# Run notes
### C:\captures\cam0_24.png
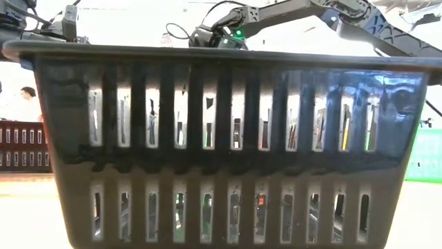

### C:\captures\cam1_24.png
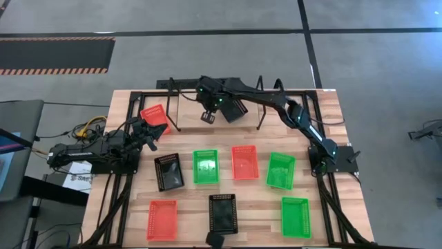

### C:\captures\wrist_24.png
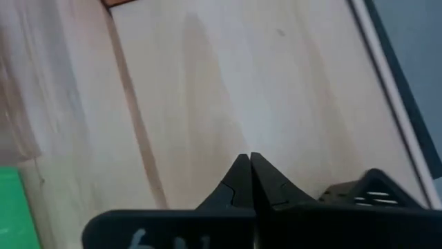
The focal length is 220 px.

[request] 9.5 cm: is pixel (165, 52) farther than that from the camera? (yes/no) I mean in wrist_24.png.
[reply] yes
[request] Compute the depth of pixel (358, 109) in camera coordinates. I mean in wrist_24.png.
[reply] roughly 18 cm
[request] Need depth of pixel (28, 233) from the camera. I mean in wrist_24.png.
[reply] roughly 20 cm
